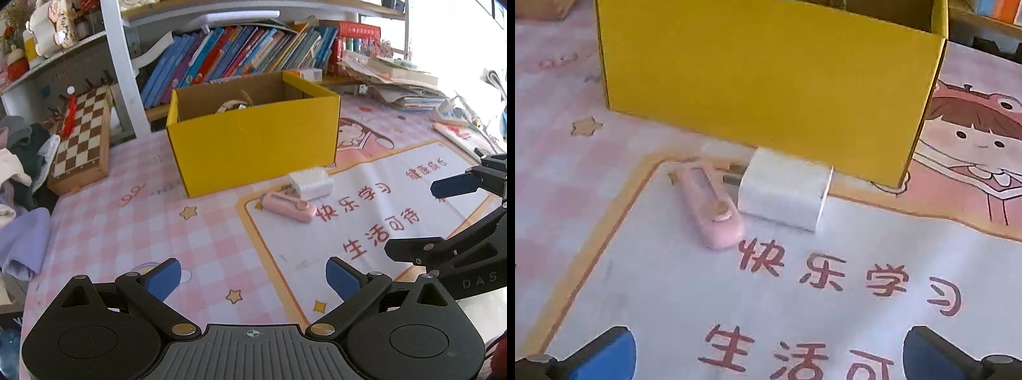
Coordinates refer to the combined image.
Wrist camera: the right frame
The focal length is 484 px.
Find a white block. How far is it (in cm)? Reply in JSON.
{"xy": [786, 190], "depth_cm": 28.5}
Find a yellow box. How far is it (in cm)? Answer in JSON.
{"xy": [770, 73], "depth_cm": 30.5}
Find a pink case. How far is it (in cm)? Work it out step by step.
Pixel: (710, 202)
Edges: (690, 214), (729, 195)
Size in pixels = sqrt((729 - 690)^2 + (214 - 195)^2) = 43 px
Real size: about 2.7 cm
Distance from the camera = focal length * real size / size in pixels = 484 * 2.7 / 43 = 30.4 cm
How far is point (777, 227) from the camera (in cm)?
30.0
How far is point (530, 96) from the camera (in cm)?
38.8
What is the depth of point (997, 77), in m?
0.498
